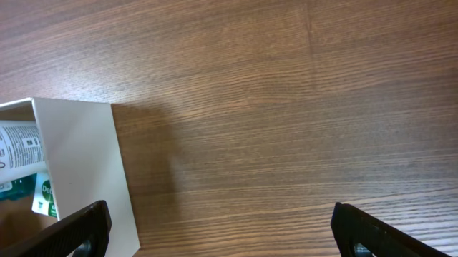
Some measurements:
From the end effector fingertips to the white tube located at x=21, y=150 it is 20.8 centimeters.
